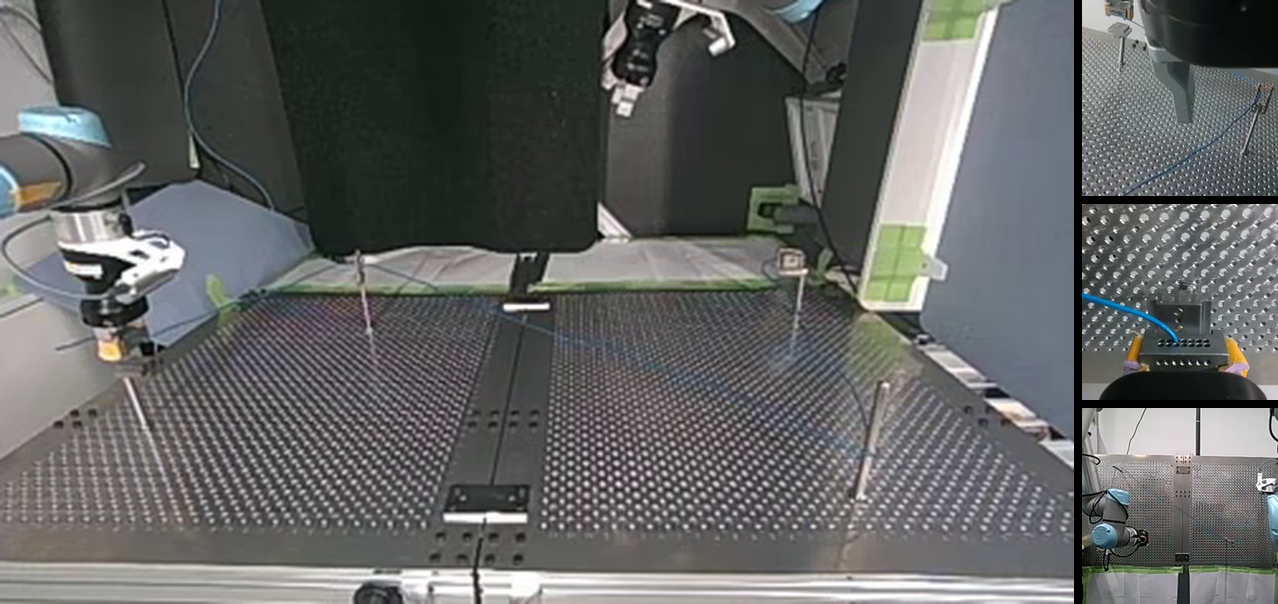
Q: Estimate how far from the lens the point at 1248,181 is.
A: 72.2 centimeters.
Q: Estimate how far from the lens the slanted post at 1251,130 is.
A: 76.3 centimeters.
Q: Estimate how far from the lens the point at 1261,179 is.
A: 73.4 centimeters.
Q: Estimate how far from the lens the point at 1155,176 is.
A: 67.7 centimeters.
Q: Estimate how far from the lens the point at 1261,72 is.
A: 112.2 centimeters.
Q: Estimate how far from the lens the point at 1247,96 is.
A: 99.2 centimeters.
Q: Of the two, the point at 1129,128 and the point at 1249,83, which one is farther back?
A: The point at 1249,83.
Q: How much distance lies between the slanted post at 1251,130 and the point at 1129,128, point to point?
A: 24.9 centimeters.
